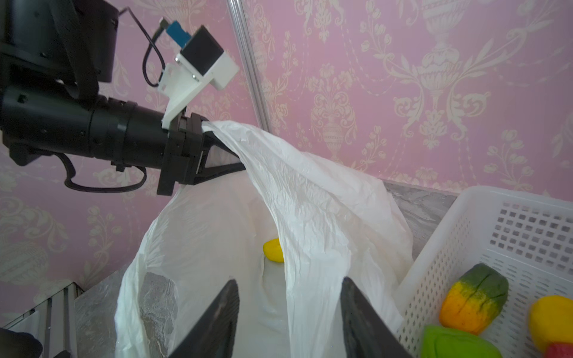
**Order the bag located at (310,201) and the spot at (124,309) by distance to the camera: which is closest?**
The spot at (124,309).

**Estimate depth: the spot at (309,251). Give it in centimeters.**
18.3 cm.

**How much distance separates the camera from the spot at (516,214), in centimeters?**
31.5 cm.

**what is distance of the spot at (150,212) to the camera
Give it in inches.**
24.4 in.

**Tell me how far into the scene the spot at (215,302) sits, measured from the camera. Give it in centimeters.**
7.6 cm.

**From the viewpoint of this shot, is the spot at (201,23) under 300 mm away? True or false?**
False.

